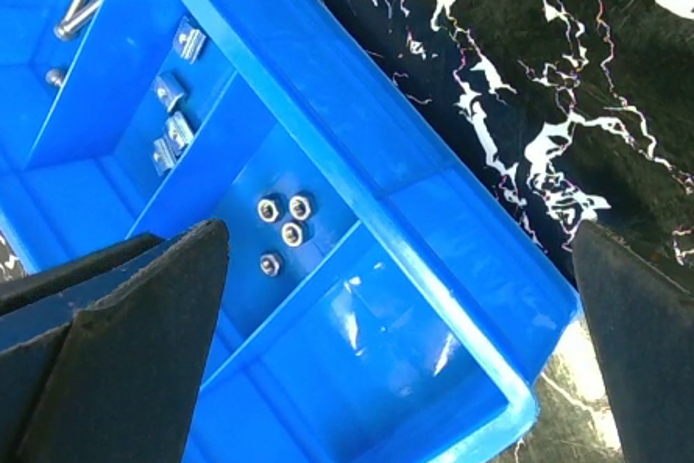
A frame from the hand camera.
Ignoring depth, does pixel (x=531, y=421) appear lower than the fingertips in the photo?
Yes.
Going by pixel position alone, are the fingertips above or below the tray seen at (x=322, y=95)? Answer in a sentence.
The fingertips appear below the tray seen at (x=322, y=95) in the picture.
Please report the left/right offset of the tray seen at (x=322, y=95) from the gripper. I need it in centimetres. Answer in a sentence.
For the fingers to line up with the tray seen at (x=322, y=95), the hand should shift 3.0 centimeters to the left.
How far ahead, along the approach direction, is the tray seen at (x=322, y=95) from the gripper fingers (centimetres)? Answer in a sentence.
The forward offset of the tray seen at (x=322, y=95) from the gripper's fingertips along the gripper's pointing direction is 8.9 centimeters.
